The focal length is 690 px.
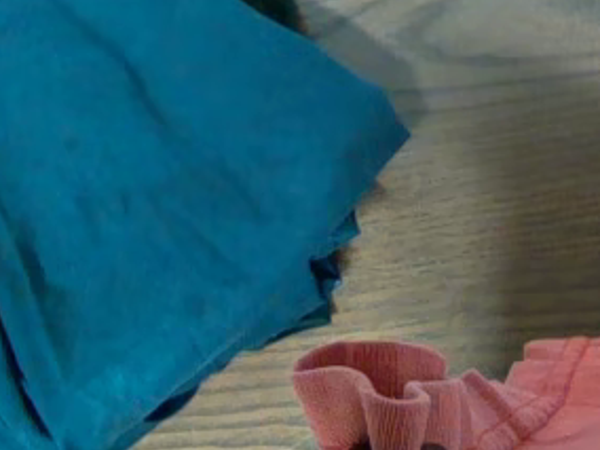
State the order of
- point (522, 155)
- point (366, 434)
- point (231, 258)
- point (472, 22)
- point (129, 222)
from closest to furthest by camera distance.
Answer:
point (366, 434) → point (231, 258) → point (129, 222) → point (522, 155) → point (472, 22)

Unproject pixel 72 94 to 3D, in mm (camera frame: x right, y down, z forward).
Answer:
(-126, -74, 410)

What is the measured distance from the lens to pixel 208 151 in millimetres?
374

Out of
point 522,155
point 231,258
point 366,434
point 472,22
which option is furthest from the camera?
point 472,22

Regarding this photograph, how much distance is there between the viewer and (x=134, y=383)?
0.326 meters

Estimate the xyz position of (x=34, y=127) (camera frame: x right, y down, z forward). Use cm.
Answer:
(-14.7, -5.5, 41.3)

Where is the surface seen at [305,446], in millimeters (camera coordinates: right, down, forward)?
(4, 130, 404)

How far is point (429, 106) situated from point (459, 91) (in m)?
0.021

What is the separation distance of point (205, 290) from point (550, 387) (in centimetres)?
16.7

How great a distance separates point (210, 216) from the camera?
13.88 inches

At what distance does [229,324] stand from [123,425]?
6.7 centimetres

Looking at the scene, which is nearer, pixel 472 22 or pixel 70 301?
pixel 70 301

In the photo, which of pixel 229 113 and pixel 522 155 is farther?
pixel 522 155

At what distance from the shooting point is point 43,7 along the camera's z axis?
0.427 m

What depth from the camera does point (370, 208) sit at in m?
0.425

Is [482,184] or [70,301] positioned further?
[482,184]

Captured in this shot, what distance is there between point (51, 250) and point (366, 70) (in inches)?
8.58

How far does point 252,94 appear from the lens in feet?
1.212

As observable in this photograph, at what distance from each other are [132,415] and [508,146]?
0.837 feet

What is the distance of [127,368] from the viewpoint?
12.86 inches

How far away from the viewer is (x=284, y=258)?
1.113 feet

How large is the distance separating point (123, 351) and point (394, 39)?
25.9 centimetres

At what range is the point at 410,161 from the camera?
424mm
